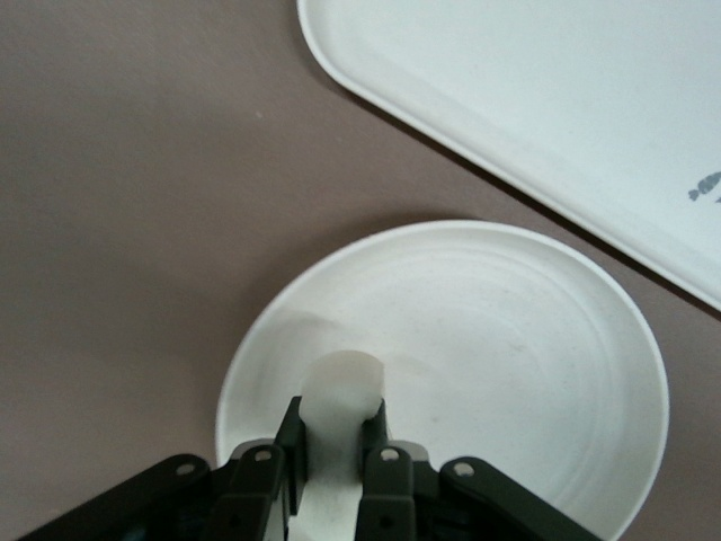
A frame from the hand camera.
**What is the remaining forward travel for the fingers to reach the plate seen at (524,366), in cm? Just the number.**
4.0

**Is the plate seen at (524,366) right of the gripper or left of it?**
right

